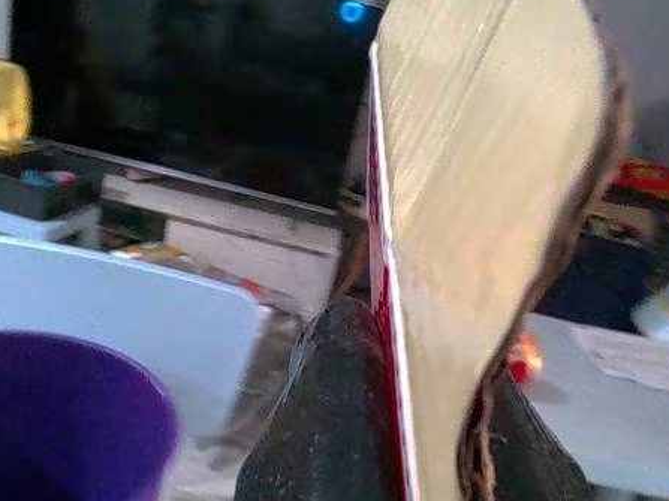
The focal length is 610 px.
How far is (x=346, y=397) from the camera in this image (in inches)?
2.52

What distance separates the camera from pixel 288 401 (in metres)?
0.064

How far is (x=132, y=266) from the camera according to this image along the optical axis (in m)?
0.667

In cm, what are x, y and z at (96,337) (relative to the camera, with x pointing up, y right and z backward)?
(-9.7, -26.8, -67.8)

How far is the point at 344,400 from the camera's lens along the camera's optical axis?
6.4cm

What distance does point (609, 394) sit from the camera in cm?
101.1

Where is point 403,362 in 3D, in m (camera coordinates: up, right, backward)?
(-0.012, 0.008, -0.067)

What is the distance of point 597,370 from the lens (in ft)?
3.573

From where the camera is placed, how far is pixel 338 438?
6.0cm

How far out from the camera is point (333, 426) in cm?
6.1

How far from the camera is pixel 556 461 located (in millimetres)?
67

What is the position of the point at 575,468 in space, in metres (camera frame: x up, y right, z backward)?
(-0.025, 0.028, -0.069)
